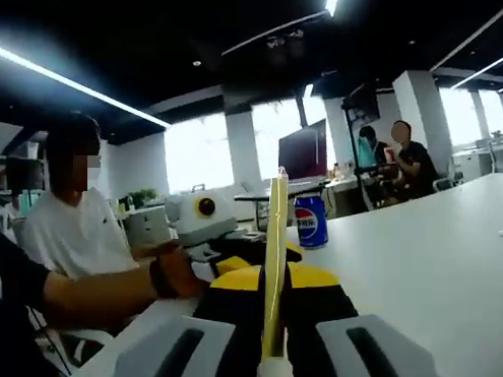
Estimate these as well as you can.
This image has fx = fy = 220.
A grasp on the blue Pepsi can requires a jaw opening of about 58 mm.
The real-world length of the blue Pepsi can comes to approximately 105 mm.
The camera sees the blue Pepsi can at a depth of 420 mm.
